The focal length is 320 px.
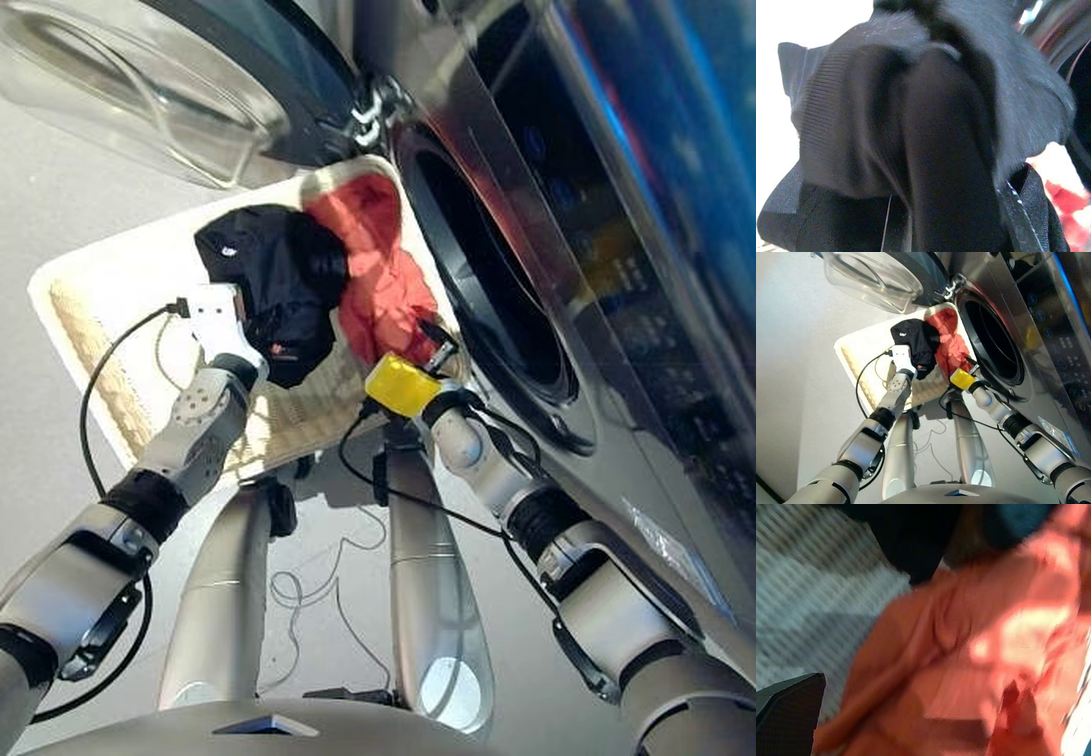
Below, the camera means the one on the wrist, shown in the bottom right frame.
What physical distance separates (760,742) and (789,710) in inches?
0.55

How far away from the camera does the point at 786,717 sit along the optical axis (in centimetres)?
8.0

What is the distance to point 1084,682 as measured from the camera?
0.179 meters

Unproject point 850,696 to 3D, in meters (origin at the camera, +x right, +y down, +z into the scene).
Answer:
(-0.037, 0.033, 0.162)

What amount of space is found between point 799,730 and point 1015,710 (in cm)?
10.7

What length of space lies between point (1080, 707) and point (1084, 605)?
0.061 meters

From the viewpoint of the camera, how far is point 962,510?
0.164 metres

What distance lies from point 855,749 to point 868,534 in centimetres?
12.8

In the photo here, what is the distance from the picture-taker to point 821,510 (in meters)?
0.202

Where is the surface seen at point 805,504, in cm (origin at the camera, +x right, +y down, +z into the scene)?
(-7.1, -7.6, 20.0)

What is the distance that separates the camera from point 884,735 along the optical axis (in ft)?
0.497

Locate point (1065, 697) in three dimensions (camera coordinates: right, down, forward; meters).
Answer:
(0.076, 0.036, 0.168)

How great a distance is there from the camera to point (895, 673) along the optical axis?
0.502ft

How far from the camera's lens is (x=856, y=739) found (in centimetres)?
15.6

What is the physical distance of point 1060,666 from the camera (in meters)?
0.168

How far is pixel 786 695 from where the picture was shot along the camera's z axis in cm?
8.1
